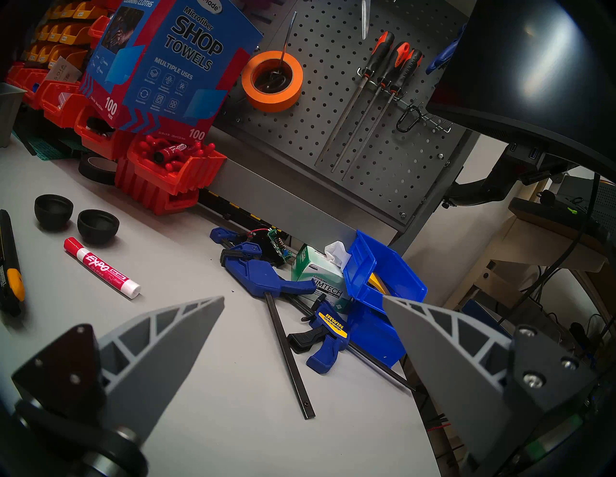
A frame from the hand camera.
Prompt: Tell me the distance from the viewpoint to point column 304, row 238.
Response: About 52.1cm.

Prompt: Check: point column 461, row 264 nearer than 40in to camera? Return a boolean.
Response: True

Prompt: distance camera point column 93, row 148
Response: About 34.0cm.

